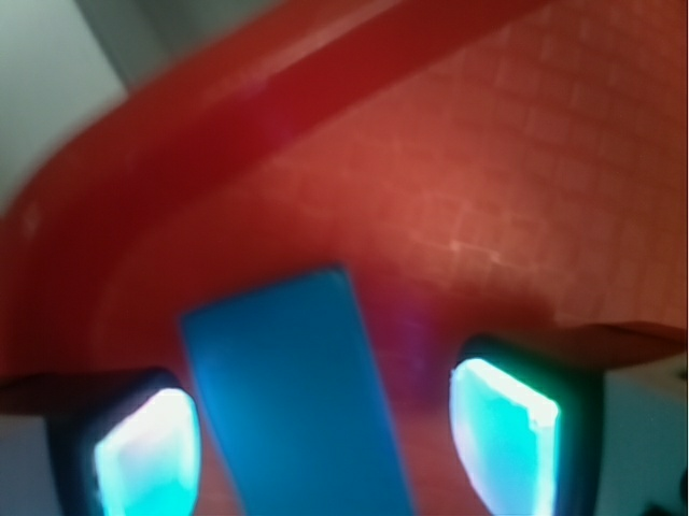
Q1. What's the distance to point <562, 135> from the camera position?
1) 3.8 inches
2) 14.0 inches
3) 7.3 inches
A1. 1)

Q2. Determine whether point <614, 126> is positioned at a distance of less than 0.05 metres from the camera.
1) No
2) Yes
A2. 1)

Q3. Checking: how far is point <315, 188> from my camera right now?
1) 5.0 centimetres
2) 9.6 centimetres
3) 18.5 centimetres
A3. 2)

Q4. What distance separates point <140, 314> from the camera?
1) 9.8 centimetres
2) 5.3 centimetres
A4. 1)

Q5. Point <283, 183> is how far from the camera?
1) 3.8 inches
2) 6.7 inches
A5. 1)

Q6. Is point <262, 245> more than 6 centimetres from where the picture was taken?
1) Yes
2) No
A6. 1)

